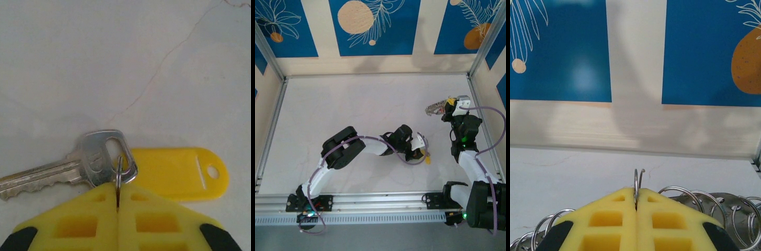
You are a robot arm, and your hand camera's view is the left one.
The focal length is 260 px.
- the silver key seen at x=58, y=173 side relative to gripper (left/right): Left.
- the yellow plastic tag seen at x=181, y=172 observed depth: 107 mm.
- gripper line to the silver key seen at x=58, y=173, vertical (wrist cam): Up: 5 mm.
